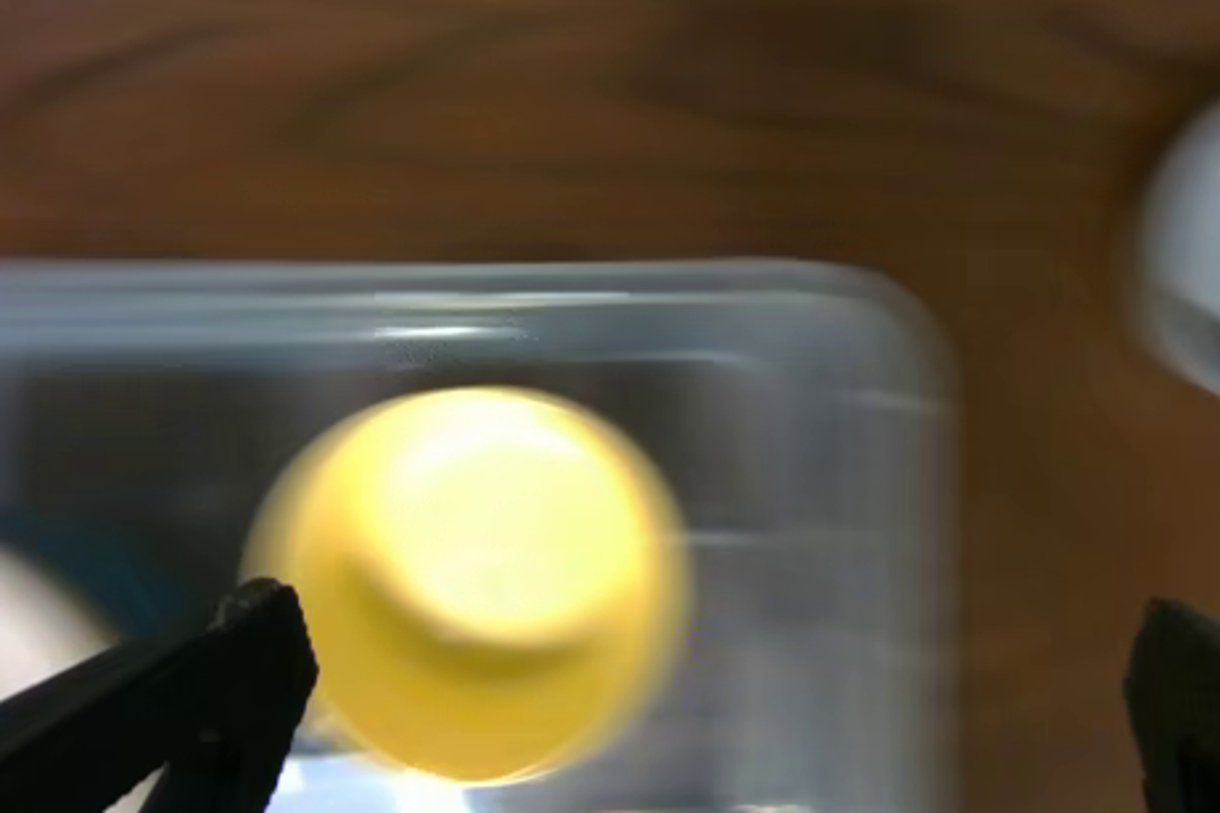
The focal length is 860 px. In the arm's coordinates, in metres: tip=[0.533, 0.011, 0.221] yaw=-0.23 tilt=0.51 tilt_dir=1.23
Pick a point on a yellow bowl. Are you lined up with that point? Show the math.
Yellow bowl: pixel (468, 534)
Spot straight below the gripper: (668, 487)
Offset right in the image: about -0.071 m
Offset up in the image: about -0.017 m
Image right, in the arm's axes = (cos(yaw), sin(yaw)) = (cos(-0.23), sin(-0.23)) = (0.974, -0.228)
Image up, in the arm's axes = (-sin(yaw), cos(yaw)) = (0.228, 0.974)
Move = offset right * image right + offset up * image up = -0.071 * (0.974, -0.228) + (-0.017) * (0.228, 0.974) = (-0.073, 0.000) m
Goal = tip + move = (0.533, 0.011) + (-0.073, 0.000) = (0.460, 0.011) m
Length of the move = sqrt((-0.073)^2 + 0.000^2) = 0.073 m
Lined up (within 0.02 m)? 0.073 >= 0.02, so no
